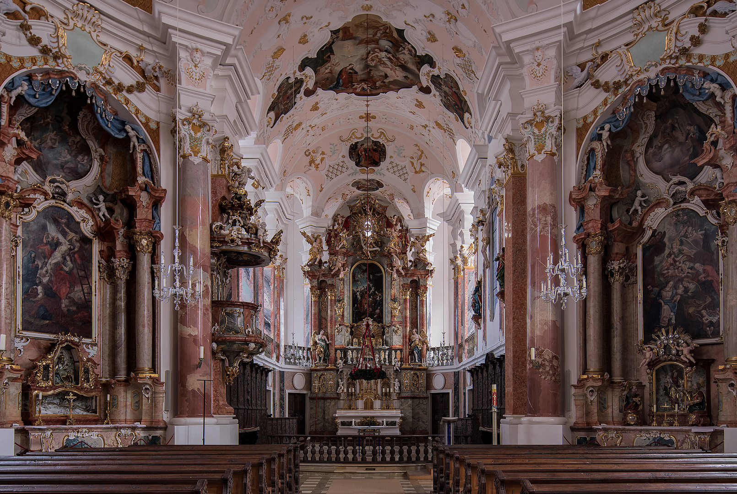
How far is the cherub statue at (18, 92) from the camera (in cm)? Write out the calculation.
Edges: (27, 83), (9, 103)
True size: about 38.1 cm
Apparent size = sqrt((27 - 9)^2 + (103 - 83)^2) = 27 px
Focal length: about 730 px
Depth = focal length * true size / apparent size = 730 * 38.1 / 27 = 1030.1 cm
